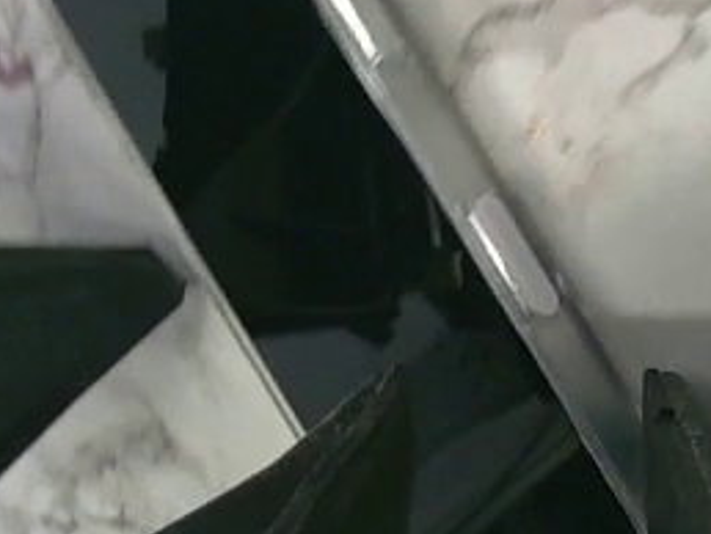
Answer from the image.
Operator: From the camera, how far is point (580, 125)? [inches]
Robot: 5.5in
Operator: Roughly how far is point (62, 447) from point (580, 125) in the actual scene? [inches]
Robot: 9.5in
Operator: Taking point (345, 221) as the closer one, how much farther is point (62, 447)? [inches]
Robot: 6.5in
